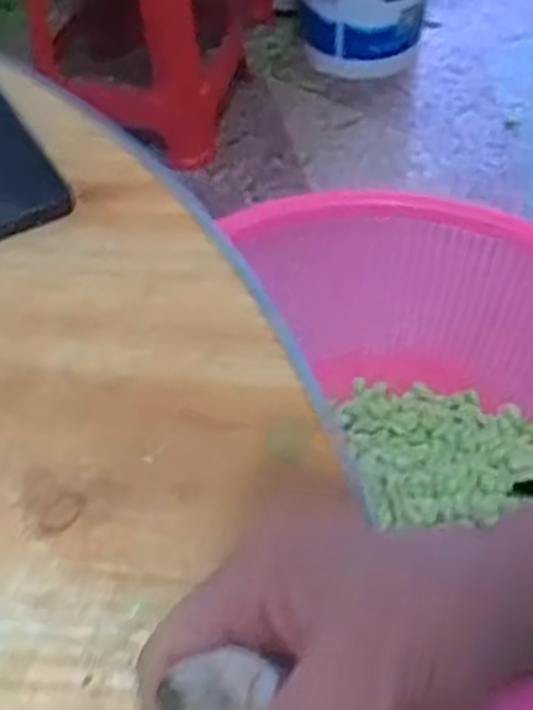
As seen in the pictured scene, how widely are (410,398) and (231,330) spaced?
1.154 ft

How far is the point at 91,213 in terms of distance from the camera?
1.426ft

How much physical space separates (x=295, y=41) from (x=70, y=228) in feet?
5.862

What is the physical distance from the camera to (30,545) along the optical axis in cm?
32.3

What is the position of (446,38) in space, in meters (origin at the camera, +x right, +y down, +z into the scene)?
(0.428, -0.755, 2.018)

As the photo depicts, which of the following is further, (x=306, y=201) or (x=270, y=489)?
(x=306, y=201)

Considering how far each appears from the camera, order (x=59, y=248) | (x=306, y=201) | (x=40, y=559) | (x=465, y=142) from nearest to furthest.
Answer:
1. (x=40, y=559)
2. (x=59, y=248)
3. (x=306, y=201)
4. (x=465, y=142)

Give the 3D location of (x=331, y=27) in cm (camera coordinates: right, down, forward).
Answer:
(15.5, -78.3, 203.4)

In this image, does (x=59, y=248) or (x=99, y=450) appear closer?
(x=99, y=450)

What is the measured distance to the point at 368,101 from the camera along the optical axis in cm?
193.7

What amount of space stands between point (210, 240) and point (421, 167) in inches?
57.33

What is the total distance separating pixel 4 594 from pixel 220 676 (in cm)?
12.0

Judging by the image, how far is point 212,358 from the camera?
1.226 feet

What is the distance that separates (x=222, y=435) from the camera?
34.9cm

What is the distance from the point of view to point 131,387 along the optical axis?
36.6 centimetres

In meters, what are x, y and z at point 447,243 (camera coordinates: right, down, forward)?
(0.133, -0.082, 0.622)

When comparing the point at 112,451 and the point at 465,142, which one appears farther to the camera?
the point at 465,142

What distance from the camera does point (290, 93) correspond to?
6.278 ft

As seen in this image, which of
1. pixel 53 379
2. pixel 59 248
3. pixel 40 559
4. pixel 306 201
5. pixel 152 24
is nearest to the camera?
pixel 40 559

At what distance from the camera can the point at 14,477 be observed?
13.40 inches

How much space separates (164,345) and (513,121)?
1666 millimetres

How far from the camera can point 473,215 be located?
622 mm

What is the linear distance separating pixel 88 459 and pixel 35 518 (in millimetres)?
31
